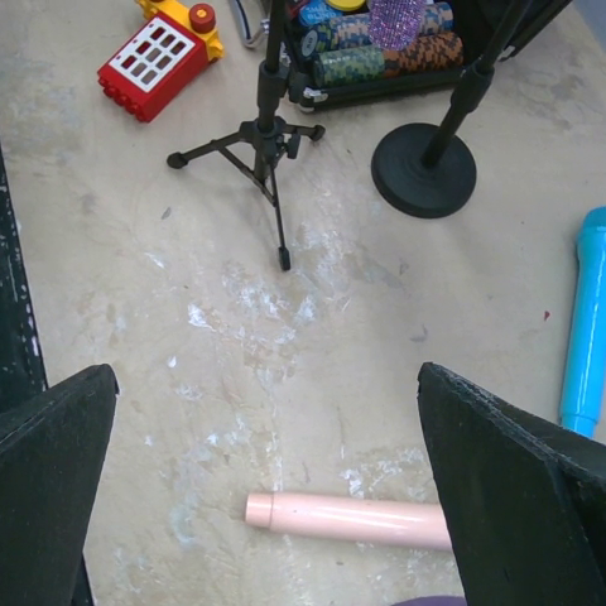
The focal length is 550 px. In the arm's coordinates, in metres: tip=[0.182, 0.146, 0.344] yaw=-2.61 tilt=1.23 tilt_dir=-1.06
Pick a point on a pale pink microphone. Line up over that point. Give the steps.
Pale pink microphone: pixel (388, 523)
Spot straight below the gripper: (238, 507)
Error right in the picture ~ 0.116 m
Error up in the picture ~ -0.014 m
Picture right, in the arm's axes = (cos(yaw), sin(yaw)) = (cos(-2.61), sin(-2.61)) = (-0.862, -0.507)
Picture up, in the arm's axes = (-sin(yaw), cos(yaw)) = (0.507, -0.862)
Move = error right * picture right + error up * picture up = 0.116 * (-0.862, -0.507) + (-0.014) * (0.507, -0.862) = (-0.107, -0.047) m
Goal = tip + move = (0.182, 0.146) + (-0.107, -0.047) = (0.075, 0.099) m
Length of the move = sqrt((-0.107)**2 + (-0.047)**2) = 0.117 m
Lined up before the move (within 0.02 m)? 0.117 >= 0.02, so no
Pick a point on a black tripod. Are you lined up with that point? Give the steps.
Black tripod: pixel (273, 135)
Spot straight below the gripper: (238, 507)
Error right in the picture ~ 0.020 m
Error up in the picture ~ 0.289 m
Picture right, in the arm's axes = (cos(yaw), sin(yaw)) = (cos(-2.61), sin(-2.61)) = (-0.862, -0.507)
Picture up, in the arm's axes = (-sin(yaw), cos(yaw)) = (0.507, -0.862)
Move = error right * picture right + error up * picture up = 0.020 * (-0.862, -0.507) + 0.289 * (0.507, -0.862) = (0.129, -0.259) m
Goal = tip + move = (0.182, 0.146) + (0.129, -0.259) = (0.311, -0.113) m
Length of the move = sqrt(0.129**2 + (-0.259)**2) = 0.289 m
Lined up (within 0.02 m)? 0.289 >= 0.02, so no
